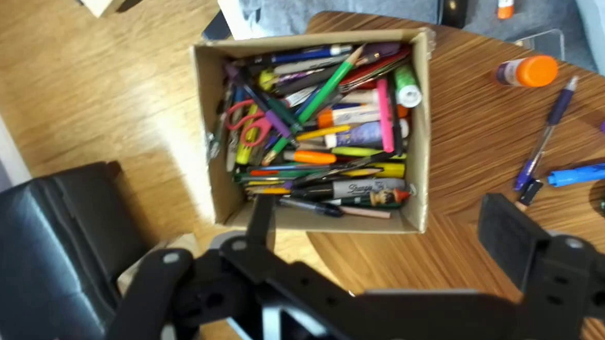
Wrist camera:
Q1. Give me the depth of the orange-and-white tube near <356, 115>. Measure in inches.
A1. Approximately 16.7 inches.

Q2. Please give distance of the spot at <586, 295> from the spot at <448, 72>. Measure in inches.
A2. Approximately 16.0 inches.

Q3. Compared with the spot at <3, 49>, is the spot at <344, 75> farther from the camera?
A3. No.

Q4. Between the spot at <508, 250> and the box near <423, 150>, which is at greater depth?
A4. The box near <423, 150>.

